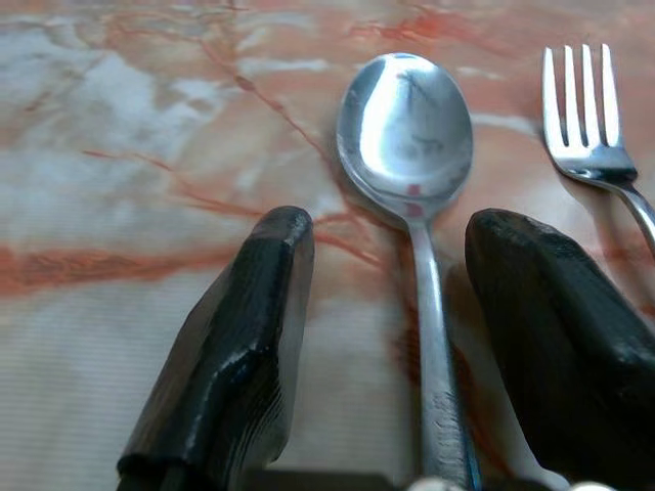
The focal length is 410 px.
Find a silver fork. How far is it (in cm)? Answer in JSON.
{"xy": [597, 163], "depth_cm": 11.8}
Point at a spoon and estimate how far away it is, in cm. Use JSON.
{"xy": [403, 125], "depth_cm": 12.8}
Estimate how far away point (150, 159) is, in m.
0.130
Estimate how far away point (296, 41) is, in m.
0.173
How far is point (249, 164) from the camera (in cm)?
12.7
